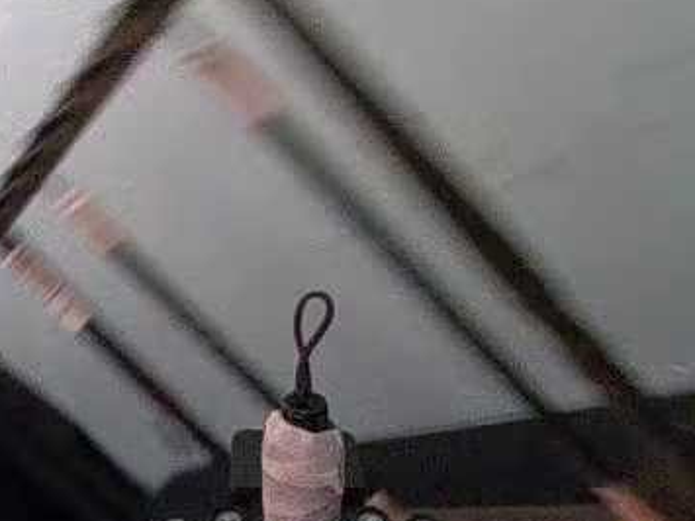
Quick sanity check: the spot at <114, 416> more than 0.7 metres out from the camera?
Yes.
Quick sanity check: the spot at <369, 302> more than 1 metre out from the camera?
No.
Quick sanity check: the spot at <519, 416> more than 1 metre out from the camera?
No.
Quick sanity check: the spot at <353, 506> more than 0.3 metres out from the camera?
No.
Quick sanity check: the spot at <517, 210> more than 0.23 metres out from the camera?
Yes.
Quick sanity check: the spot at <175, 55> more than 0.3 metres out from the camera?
Yes.
